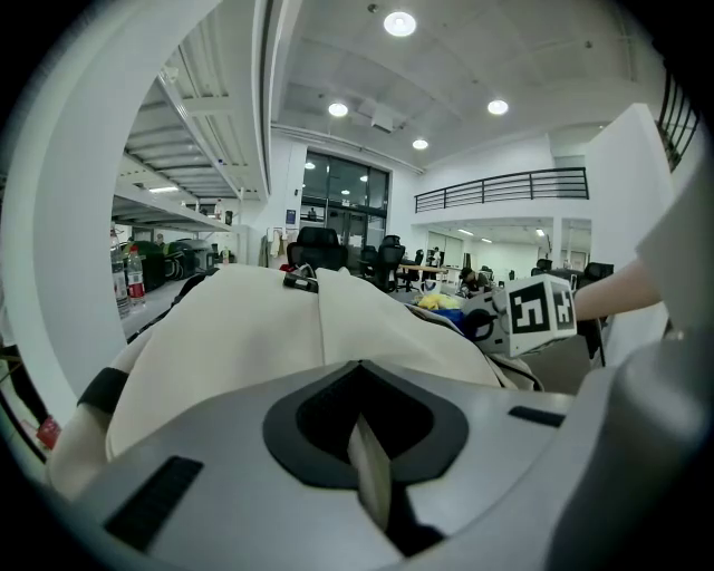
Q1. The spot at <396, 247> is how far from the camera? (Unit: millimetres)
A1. I'd say 2304 millimetres.

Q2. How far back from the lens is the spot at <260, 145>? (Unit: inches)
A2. Roughly 75.4 inches.

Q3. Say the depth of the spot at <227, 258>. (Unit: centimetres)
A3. Around 163.7 centimetres.

